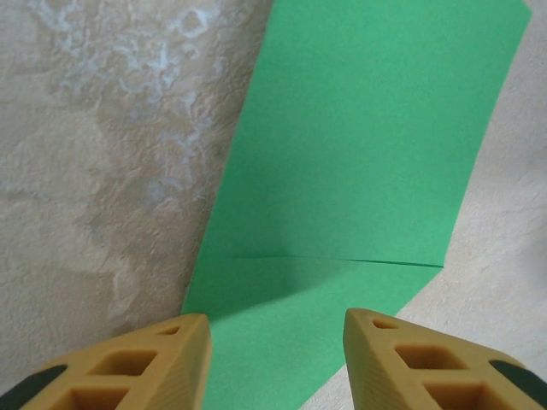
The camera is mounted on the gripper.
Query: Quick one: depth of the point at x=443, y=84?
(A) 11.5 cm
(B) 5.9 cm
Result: (A)
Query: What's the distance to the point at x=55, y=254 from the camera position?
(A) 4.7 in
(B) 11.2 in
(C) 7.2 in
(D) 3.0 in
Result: (D)
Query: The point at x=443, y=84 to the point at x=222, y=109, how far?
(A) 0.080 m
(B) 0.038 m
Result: (A)
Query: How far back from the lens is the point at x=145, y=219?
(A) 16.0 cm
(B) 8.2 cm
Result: (B)
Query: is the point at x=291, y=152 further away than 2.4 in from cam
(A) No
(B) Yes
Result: (B)
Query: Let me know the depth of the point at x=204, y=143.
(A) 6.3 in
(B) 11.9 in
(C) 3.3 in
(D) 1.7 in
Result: (C)
